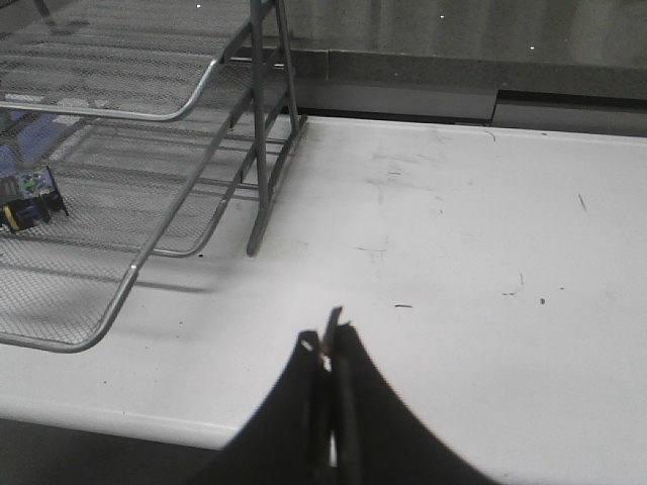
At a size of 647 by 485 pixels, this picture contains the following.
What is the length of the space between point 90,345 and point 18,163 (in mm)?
343

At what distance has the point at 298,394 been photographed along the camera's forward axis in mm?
84

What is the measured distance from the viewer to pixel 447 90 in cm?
66.1

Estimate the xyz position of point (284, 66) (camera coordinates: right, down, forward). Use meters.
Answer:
(-0.041, -0.189, 0.571)

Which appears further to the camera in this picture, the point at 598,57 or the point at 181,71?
the point at 598,57

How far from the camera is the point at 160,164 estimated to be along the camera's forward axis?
600 mm

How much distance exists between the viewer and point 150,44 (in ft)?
1.58

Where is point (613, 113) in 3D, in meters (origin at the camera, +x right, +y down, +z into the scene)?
(0.378, -0.152, 0.649)

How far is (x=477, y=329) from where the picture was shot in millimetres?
419

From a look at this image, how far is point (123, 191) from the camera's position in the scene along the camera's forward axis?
1.833 feet

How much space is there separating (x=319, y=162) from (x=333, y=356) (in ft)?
1.76

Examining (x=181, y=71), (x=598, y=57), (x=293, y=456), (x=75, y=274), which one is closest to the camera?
(x=293, y=456)

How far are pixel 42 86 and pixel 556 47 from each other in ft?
1.96

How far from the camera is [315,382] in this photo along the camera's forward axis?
90mm

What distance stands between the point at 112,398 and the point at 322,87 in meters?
0.47

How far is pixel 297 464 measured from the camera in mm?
65

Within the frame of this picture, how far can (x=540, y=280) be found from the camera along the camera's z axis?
1.523ft

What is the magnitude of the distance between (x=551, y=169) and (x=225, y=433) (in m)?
0.48

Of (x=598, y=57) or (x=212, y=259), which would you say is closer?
(x=212, y=259)

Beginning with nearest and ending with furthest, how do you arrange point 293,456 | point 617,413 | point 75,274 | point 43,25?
point 293,456, point 617,413, point 75,274, point 43,25

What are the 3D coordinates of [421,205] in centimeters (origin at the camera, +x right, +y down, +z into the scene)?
(11.2, -2.8, 55.2)

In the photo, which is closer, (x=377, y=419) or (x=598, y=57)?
(x=377, y=419)

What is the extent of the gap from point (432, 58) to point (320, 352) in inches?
23.61
